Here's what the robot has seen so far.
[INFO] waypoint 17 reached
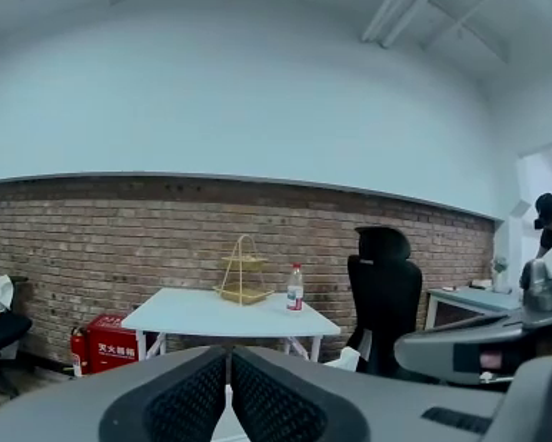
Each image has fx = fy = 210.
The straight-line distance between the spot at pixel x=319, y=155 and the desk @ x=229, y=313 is 102.8 centimeters.
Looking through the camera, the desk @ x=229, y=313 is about 82.7 centimeters away.
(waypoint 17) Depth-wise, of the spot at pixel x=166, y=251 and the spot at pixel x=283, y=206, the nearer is the spot at pixel x=166, y=251.
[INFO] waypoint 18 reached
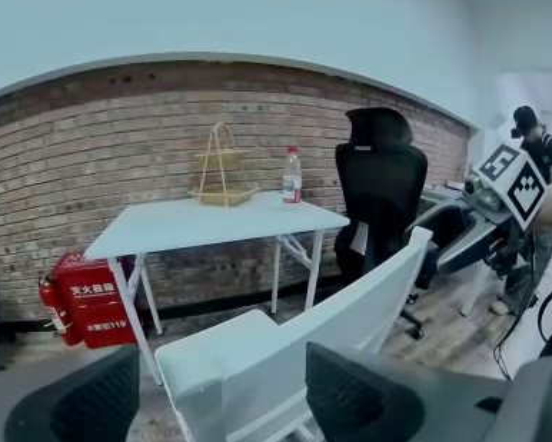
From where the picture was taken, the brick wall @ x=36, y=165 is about 64.4 centimeters away.
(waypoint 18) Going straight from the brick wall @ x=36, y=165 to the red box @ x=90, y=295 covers 72.4 centimeters.
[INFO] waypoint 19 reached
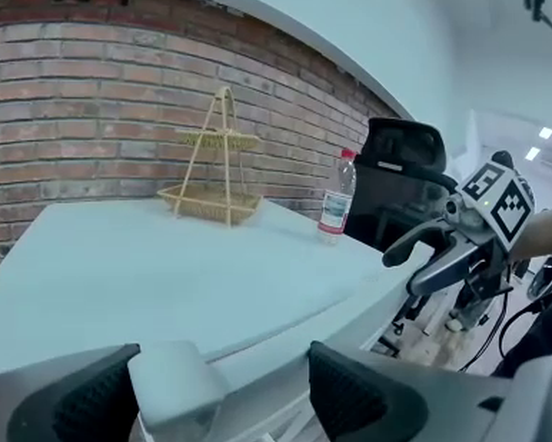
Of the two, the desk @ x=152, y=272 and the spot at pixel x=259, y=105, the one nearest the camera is the desk @ x=152, y=272.
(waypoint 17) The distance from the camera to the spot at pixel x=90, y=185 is 106.7 centimeters.
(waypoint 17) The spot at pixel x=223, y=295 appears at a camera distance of 102.7 centimeters.
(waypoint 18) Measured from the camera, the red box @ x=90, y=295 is 75.2 centimeters away.
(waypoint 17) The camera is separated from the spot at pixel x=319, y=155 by 131.8 centimeters.
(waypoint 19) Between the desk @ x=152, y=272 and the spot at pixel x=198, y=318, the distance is 11.3 centimeters.
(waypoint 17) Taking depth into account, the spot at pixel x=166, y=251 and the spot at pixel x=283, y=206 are 77.2 centimeters apart.
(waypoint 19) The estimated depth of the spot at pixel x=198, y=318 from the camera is 21.4 centimeters.
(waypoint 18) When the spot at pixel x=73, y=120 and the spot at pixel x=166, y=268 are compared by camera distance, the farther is the spot at pixel x=166, y=268.
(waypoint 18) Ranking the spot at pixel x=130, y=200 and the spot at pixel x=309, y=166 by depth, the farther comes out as the spot at pixel x=309, y=166.
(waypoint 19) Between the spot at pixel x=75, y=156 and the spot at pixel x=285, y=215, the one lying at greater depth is the spot at pixel x=285, y=215.
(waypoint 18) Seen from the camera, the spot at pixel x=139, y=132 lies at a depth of 85.5 centimeters.
